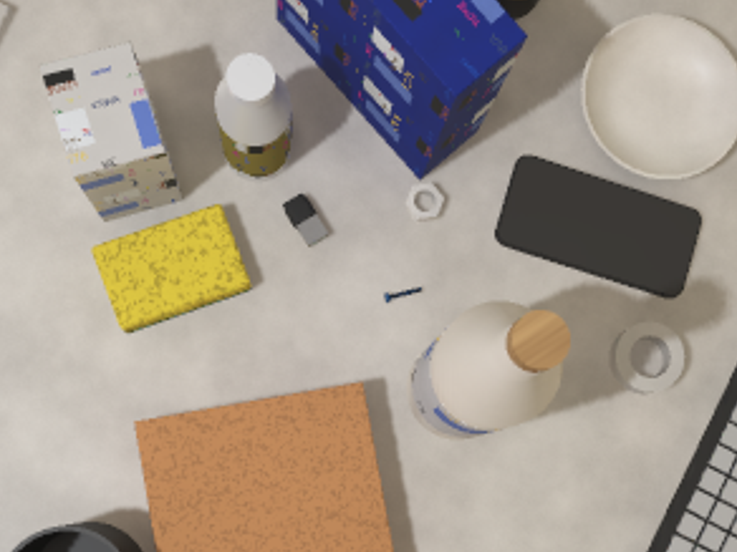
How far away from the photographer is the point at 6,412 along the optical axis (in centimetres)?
85.5

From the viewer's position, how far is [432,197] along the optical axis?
899mm

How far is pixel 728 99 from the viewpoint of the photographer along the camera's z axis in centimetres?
91.9

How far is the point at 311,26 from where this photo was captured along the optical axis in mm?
859

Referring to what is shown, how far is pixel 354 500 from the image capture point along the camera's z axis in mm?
817

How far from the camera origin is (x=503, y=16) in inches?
28.63

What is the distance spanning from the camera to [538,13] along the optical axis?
36.90 inches

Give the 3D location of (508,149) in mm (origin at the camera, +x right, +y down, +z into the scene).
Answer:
(108, -97, 916)

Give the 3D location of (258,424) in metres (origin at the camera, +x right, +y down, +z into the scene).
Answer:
(-0.077, 0.104, 0.822)

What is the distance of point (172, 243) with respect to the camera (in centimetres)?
85.8

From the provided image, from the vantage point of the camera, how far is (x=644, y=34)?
3.034 ft
